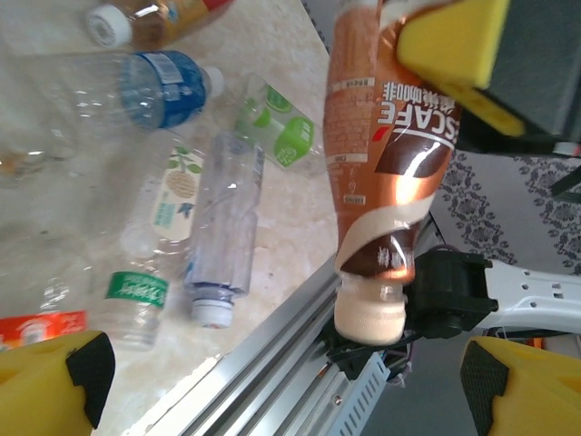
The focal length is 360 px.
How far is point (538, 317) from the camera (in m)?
0.349
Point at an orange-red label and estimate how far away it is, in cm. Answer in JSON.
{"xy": [19, 331], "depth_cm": 18.0}
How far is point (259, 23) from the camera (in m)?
0.507
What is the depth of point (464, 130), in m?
0.200
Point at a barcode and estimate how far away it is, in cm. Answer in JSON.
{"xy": [170, 74], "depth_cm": 28.8}
